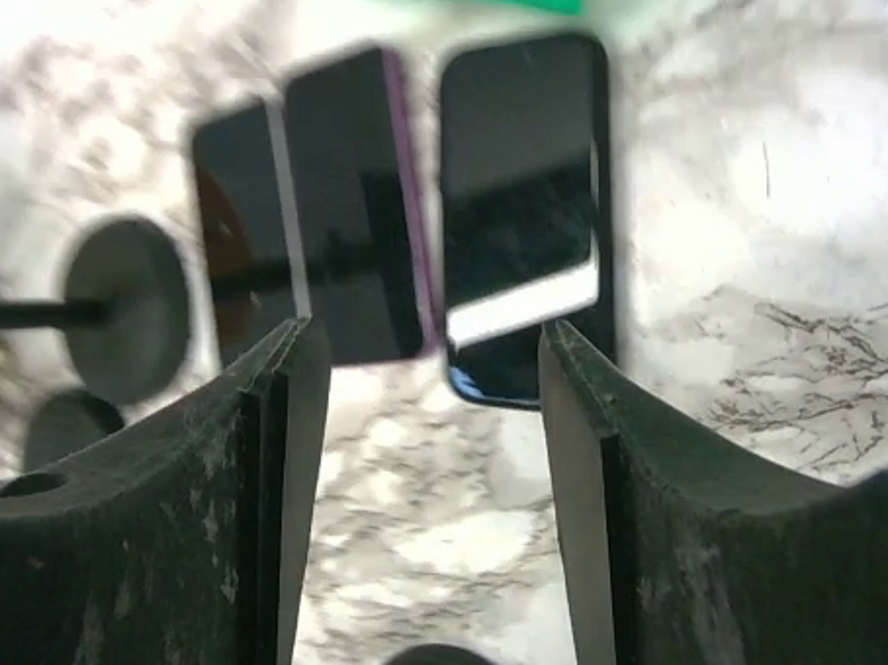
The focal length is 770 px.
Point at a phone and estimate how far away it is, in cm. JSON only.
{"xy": [525, 106], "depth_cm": 31.0}
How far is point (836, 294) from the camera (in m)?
0.261
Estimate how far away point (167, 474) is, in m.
0.076
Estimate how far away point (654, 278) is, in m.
0.294
